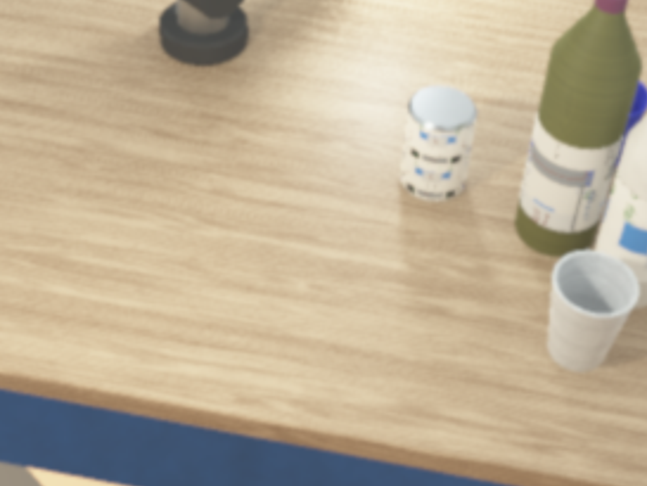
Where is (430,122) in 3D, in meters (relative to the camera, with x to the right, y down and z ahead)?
(0.110, -0.125, 1.157)

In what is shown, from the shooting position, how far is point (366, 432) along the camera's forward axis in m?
1.03

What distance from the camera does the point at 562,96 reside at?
3.408ft

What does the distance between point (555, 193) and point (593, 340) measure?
0.533 ft

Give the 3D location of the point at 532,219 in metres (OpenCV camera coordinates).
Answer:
(0.217, -0.024, 1.165)

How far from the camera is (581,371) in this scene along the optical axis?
1082mm

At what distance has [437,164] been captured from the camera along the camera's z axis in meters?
1.19

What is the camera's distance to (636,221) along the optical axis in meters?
1.05

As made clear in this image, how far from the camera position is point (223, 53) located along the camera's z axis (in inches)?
53.86

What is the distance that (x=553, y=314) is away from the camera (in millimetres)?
1052

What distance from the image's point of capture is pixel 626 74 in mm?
1013

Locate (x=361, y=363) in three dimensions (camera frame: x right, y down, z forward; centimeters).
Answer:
(3.7, 11.4, 108.4)

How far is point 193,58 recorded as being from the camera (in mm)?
1365
